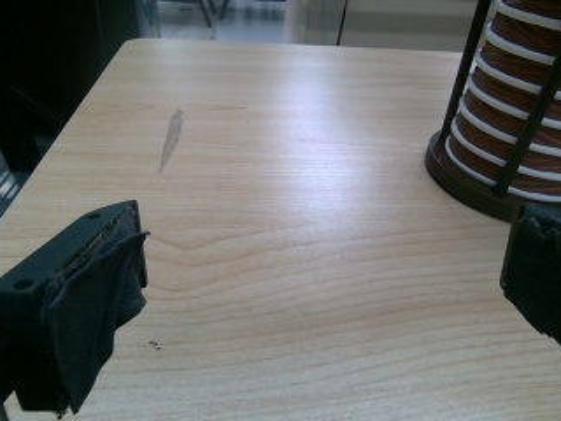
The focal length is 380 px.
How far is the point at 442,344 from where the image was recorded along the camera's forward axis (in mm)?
148

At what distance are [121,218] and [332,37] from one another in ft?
5.404

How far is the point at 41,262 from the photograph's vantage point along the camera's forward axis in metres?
0.065

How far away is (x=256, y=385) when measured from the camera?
0.431 feet

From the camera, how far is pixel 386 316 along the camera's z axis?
0.157 metres

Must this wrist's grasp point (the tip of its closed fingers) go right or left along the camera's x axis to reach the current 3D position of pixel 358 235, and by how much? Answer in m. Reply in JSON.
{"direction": "right", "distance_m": 0.030}

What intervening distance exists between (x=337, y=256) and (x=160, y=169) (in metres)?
0.122

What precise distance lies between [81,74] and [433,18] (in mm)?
1343

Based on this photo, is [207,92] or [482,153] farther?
[207,92]

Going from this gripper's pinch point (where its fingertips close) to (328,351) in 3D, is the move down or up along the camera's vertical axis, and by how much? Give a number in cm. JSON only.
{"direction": "down", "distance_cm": 4.6}

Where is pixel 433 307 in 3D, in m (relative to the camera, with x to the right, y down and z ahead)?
(0.066, 0.042, 0.163)

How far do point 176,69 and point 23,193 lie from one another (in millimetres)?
213

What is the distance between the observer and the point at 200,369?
134 mm

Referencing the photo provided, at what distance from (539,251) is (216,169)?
186mm

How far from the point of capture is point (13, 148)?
3.969ft

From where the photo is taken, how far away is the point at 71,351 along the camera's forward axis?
0.209 ft

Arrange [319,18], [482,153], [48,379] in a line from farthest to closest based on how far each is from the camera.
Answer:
[319,18] → [482,153] → [48,379]

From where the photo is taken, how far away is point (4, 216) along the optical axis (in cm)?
19.0

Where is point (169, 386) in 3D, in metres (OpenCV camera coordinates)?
(-0.038, 0.060, 0.129)

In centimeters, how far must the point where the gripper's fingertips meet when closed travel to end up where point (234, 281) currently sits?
6.6

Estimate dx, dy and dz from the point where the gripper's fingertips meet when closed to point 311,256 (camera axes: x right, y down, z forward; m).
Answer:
(0.004, 0.015, 0.069)

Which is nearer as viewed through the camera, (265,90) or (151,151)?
(151,151)

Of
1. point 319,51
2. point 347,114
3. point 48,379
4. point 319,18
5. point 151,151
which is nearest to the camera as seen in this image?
point 48,379

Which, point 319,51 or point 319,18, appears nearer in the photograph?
point 319,51

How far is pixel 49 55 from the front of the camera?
1.149m

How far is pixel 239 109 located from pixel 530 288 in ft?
0.848

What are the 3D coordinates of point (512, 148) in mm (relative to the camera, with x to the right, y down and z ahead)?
(122, -33, 197)
